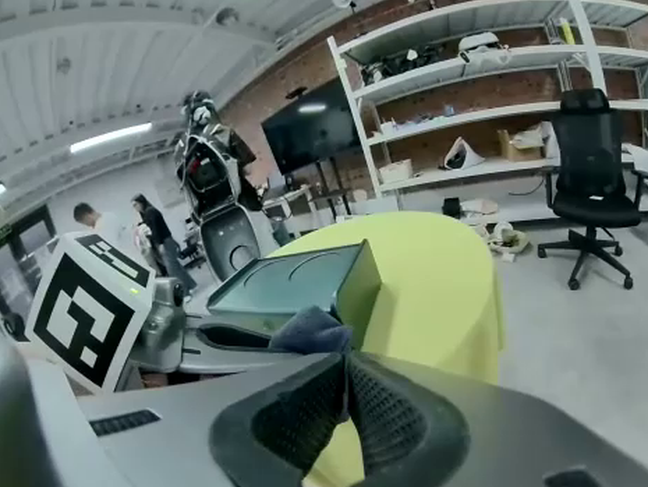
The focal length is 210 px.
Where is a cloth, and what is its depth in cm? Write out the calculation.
Location: (311, 331)
Opposite edges: (279, 330), (351, 330)
Span in the image = 351 - 279 = 72 px
Physical span ≈ 6.5 cm
Depth = focal length · physical span / span in the image = 210 · 6.5 / 72 = 19.0 cm
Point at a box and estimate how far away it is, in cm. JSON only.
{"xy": [513, 155], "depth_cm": 134.3}
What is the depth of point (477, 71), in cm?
144.2
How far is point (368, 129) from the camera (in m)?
2.26
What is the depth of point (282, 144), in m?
2.37
